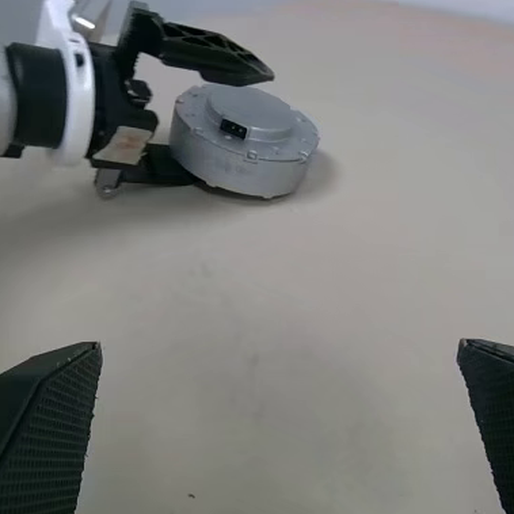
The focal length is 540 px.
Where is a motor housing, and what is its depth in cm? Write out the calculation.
Pixel: (232, 159)
Edges: (171, 126), (312, 154)
Apparent size = √((312 − 171)² + (154 − 126)²) = 144 px
True size ≈ 8.2 cm
Distance from the camera = focal length × true size / apparent size = 540 × 8.2 / 144 = 30.8 cm
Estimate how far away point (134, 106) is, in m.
0.258
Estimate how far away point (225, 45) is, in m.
0.279
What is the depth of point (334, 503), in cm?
17.2
